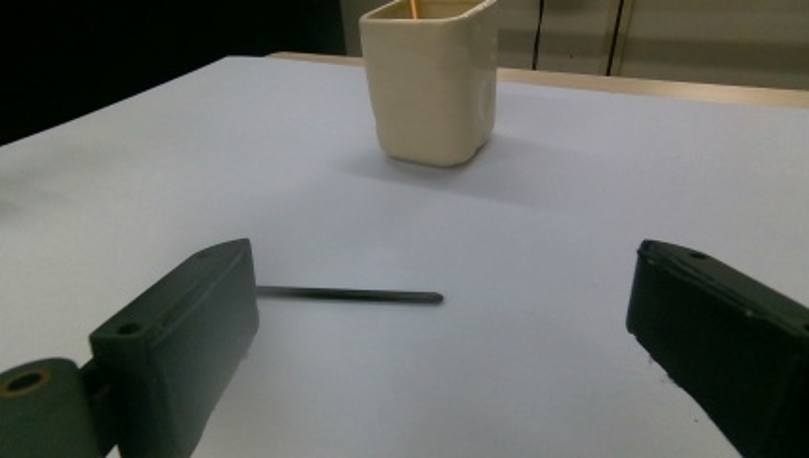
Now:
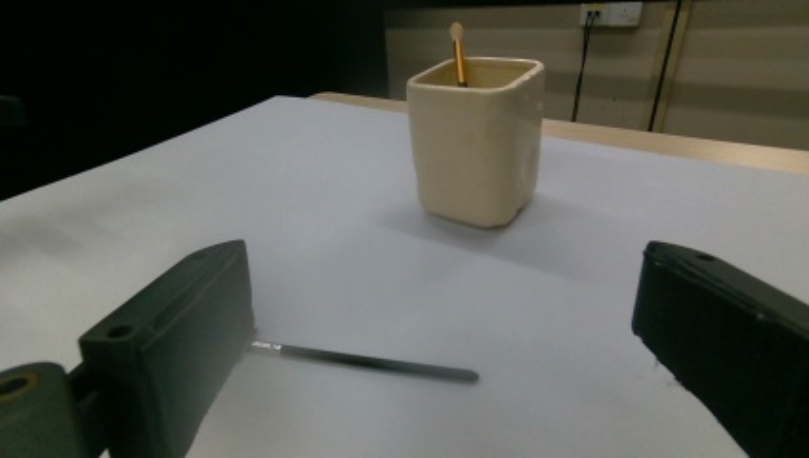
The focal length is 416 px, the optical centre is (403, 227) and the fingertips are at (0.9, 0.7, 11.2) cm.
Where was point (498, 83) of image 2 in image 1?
[451, 14]
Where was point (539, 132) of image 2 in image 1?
[493, 65]
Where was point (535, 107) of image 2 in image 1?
[489, 41]
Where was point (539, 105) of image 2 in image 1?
[493, 40]
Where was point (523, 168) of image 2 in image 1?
[480, 105]
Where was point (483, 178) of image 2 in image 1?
[441, 114]
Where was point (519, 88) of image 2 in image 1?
[472, 19]
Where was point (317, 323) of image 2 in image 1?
[286, 263]
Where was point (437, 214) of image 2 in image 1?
[398, 157]
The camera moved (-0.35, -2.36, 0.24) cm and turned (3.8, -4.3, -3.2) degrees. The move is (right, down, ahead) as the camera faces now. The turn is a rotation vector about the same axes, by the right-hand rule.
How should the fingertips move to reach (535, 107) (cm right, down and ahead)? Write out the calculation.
Same point in image 1: (489, 41)
Lens distortion: small
Without the rotation = (489, 41) rotated by (-3.8, 4.3, 3.2) degrees = (529, 76)
Disparity in y = 76 - 107 = -31 px
Pixels from centre = 76 - 227 = -151 px
Depth = (focal length * move down - pixels from centre * move ahead) / disparity = (416 * (-2.36) - (-151) * 0.24) / (-31) = (-981.76 - (-36.24)) / (-31) = -945.52 / (-31) = 30.5 cm
Right of the camera = (x - centre x) * depth / focal length = (535 - 403) * 30.5 / 416 = 9.7 cm
Down from the camera = (y - centre y) * depth / focal length = (107 - 227) * 30.5 / 416 = -8.8 cm
Offset = (right, down, depth) - fingertips = (9.7, -8.8, 30.5) - (0.9, 0.7, 11.2) = (8.8, -9.5, 19.3) cm
Between the fingers? no
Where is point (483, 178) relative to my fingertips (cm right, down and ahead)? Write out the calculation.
Same point in image 1: (441, 114)
Lens distortion: small
Without the rotation = (441, 114) rotated by (-3.8, 4.3, 3.2) degrees = (477, 145)
Disparity in y = 145 - 178 = -33 px
Pixels from centre = 145 - 227 = -82 px
Depth = (focal length * move down - pixels from centre * move ahead) / disparity = (416 * (-2.36) - (-82) * 0.24) / (-33) = (-981.76 - (-19.68)) / (-33) = -962.08 / (-33) = 29.2 cm
Right of the camera = (x - centre x) * depth / focal length = (483 - 403) * 29.2 / 416 = 5.6 cm
Down from the camera = (y - centre y) * depth / focal length = (178 - 227) * 29.2 / 416 = -3.4 cm
Offset = (right, down, depth) - fingertips = (5.6, -3.4, 29.2) - (0.9, 0.7, 11.2) = (4.7, -4.1, 18.0) cm
Between the fingers? no
